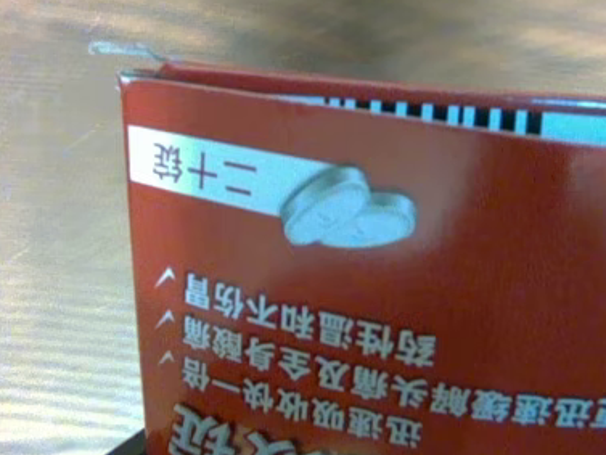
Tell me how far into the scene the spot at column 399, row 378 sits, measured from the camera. about 0.054 m
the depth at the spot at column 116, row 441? about 0.256 m
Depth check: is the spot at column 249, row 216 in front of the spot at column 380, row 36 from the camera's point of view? yes
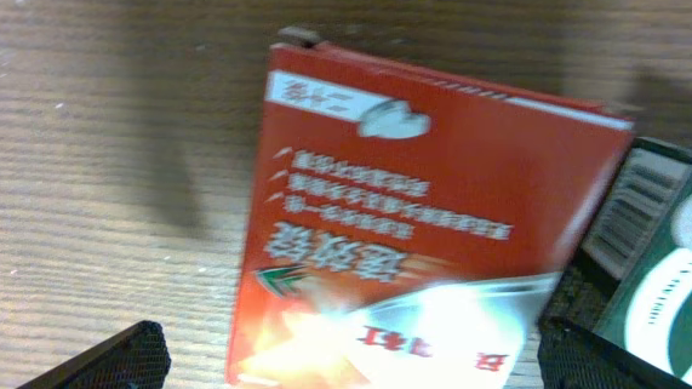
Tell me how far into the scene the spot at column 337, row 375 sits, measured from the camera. about 0.099 m
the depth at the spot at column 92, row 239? about 0.124 m
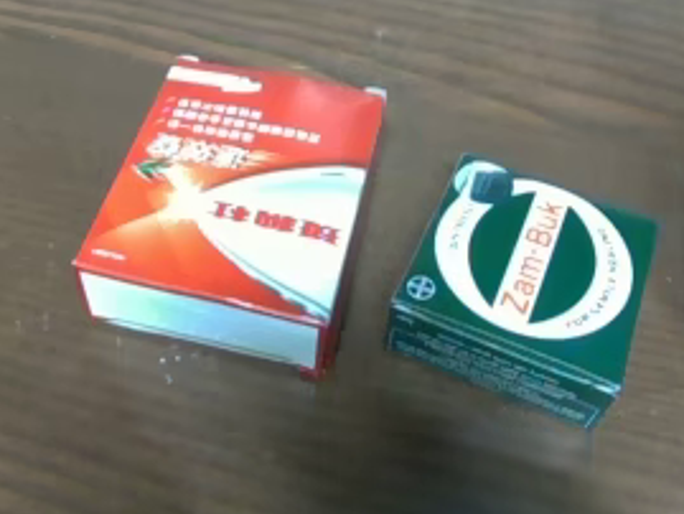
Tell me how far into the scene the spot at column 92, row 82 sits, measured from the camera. about 0.300 m
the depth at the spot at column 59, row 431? about 0.220 m
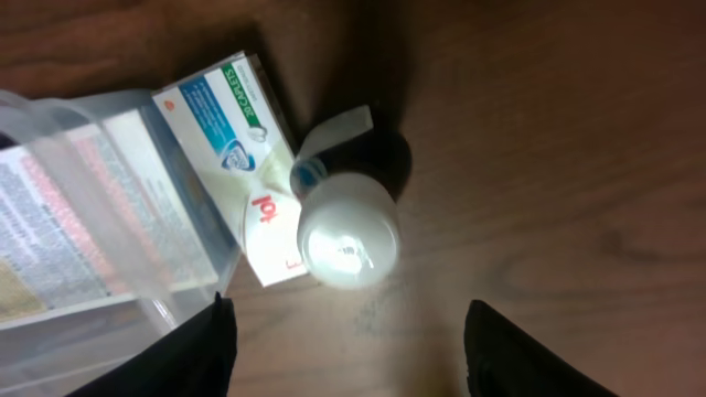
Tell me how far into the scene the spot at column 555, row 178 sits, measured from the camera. about 0.206 m
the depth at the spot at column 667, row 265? about 0.229 m
